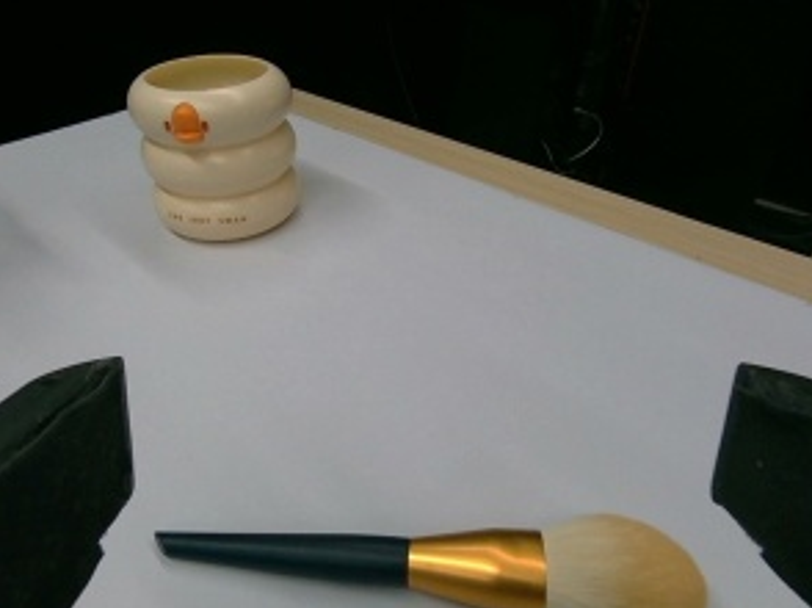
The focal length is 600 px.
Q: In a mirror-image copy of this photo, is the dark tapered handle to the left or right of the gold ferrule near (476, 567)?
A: right
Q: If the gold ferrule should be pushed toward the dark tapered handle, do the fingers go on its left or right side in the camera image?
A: right
